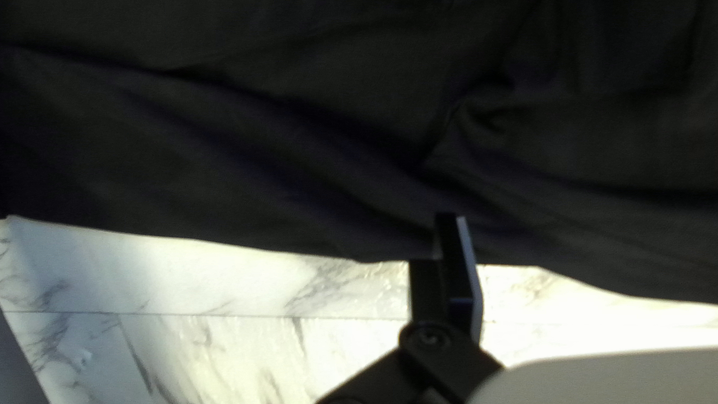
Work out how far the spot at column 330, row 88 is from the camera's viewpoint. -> 26 centimetres
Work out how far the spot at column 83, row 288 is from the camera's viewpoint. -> 43 centimetres
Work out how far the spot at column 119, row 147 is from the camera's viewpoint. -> 34 centimetres
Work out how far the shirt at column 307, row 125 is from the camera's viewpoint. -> 27 centimetres
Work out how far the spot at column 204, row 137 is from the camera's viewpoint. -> 31 centimetres
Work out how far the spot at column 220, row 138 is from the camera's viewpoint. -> 30 centimetres
